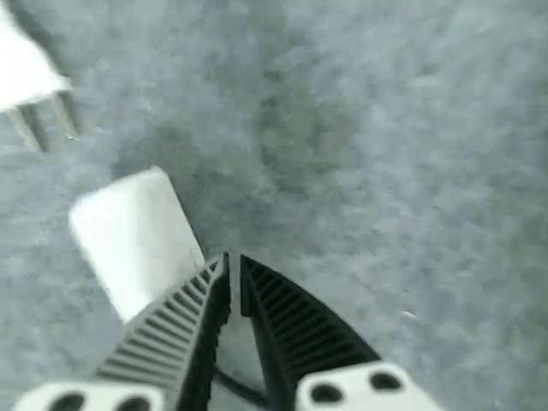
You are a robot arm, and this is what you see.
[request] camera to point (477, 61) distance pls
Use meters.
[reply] The camera is 0.150 m from point (477, 61).
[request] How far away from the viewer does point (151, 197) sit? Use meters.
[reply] Its depth is about 0.124 m.
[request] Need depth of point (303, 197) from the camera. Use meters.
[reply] Roughly 0.141 m from the viewpoint.
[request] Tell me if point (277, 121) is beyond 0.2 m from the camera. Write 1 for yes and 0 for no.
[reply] 0
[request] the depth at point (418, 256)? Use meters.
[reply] Around 0.148 m.
